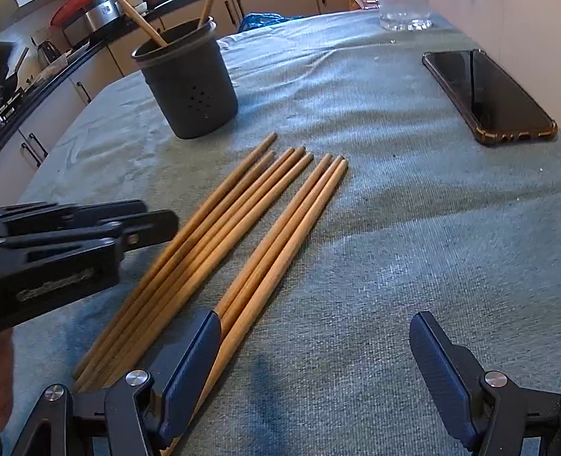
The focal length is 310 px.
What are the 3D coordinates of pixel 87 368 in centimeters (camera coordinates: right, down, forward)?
(-12.5, 8.7, 15.5)

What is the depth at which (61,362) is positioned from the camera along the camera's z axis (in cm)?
17.2

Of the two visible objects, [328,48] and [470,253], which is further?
[328,48]

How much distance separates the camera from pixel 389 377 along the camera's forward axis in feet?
0.39

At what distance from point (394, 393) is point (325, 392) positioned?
0.03 m

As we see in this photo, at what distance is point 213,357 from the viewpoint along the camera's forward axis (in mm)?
107

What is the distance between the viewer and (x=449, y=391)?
71 mm

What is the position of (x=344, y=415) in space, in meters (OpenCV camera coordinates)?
(0.026, 0.081, 0.116)

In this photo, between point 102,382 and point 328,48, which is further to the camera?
point 328,48

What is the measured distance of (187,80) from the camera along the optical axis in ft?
0.79

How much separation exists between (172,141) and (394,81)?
229 mm

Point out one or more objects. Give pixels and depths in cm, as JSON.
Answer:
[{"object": "dark round plastic holder", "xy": [188, 84], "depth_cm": 24.4}]

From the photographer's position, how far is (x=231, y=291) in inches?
6.46

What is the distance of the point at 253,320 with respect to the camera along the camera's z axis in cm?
15.3

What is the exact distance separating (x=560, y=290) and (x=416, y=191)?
107 mm

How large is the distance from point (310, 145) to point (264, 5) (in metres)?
1.31

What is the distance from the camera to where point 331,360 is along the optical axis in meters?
0.13

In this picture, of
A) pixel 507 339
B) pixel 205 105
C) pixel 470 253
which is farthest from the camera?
pixel 205 105
